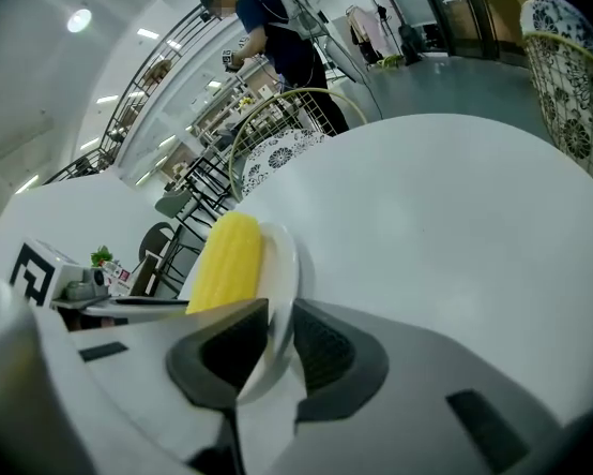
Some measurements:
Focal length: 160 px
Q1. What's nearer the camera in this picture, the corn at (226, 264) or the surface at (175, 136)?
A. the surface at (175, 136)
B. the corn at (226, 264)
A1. B

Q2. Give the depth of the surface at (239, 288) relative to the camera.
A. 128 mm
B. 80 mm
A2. A

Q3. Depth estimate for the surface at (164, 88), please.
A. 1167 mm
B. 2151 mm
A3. B

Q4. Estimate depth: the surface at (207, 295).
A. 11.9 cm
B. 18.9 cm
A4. A

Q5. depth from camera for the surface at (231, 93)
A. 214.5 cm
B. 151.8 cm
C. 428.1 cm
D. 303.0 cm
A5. D

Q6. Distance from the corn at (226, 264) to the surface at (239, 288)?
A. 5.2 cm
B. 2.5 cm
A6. B

